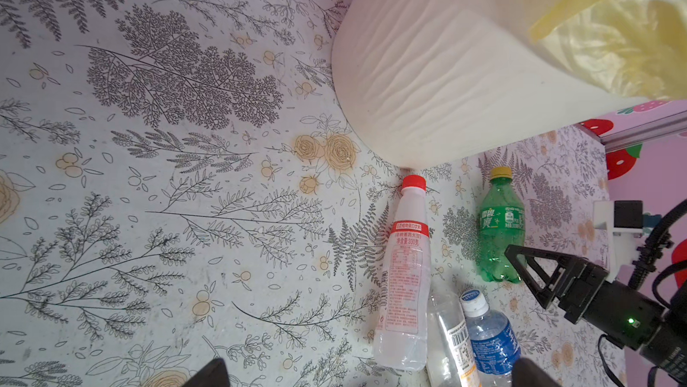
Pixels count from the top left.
Of the red cap seen at 412,180 and the yellow bag seen at 672,47, which one is farther from the gripper's fingertips?
the red cap

is the blue label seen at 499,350 on the left or right of the robot's hand in this shot?
right

To get the yellow bag seen at 672,47 to the blue label, which way does it have to go in the frame: down or up?
down

Look at the yellow bag seen at 672,47. Is the blue label closer to the camera than that, or farther?
farther

